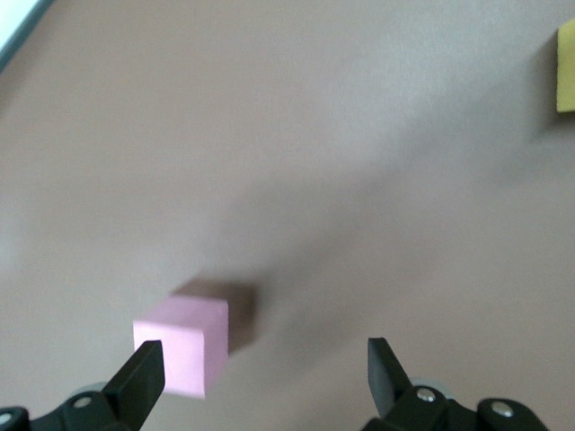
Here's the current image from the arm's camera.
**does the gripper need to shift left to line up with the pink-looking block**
yes

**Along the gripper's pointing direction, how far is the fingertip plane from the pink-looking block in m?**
0.121

